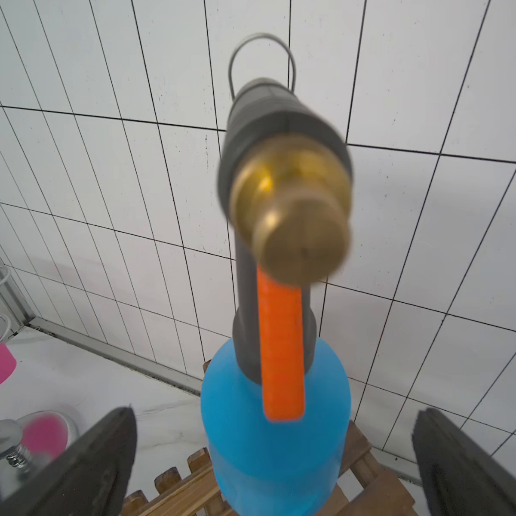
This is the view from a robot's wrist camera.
How far should I advance the hand so its fingertips are level with the blue sprayer located at (232, 425)? Reply in plain English.
=> The approach depth from the fingertips to the blue sprayer located at (232, 425) is about 1.5in.
Identify whether the blue sprayer located at (232, 425) is left or right of the gripper in the image. Reply in plain English.
=> In this image, the blue sprayer located at (232, 425) sits on the gripper's left.
